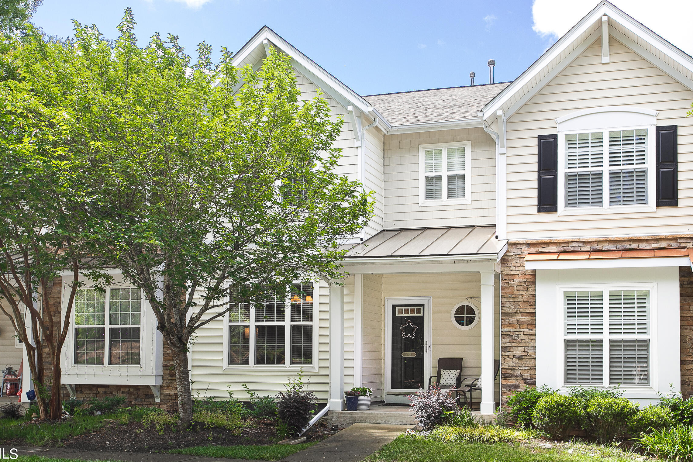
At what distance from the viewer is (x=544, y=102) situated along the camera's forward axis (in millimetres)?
11881

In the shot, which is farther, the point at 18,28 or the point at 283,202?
the point at 18,28

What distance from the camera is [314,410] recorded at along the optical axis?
1177 centimetres

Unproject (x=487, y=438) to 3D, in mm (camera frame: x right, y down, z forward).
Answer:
(2111, 3093, 9833)

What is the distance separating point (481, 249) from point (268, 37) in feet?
20.4

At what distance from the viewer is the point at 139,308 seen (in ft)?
47.0

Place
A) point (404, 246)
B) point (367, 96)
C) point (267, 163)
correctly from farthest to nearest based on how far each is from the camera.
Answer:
point (367, 96)
point (404, 246)
point (267, 163)

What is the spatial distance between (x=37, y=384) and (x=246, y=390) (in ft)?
12.8

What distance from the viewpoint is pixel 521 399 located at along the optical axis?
10.8m

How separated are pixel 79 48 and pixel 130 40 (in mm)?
799

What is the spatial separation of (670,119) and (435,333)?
20.2ft

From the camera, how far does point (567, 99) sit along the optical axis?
11.8 metres

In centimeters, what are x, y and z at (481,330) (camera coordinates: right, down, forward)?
(240, 176, 1166)

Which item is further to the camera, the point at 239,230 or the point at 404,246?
the point at 404,246

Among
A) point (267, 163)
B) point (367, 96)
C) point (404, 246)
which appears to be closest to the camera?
point (267, 163)

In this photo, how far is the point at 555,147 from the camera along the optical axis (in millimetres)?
11708

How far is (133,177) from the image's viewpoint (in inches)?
379

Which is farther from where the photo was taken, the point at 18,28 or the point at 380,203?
the point at 18,28

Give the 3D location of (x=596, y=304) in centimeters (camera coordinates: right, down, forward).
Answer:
(425, 124, 1112)

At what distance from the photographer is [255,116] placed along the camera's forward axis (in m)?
10.1

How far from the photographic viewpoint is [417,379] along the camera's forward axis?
545 inches

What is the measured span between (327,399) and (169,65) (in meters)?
6.75

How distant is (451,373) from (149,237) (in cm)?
720
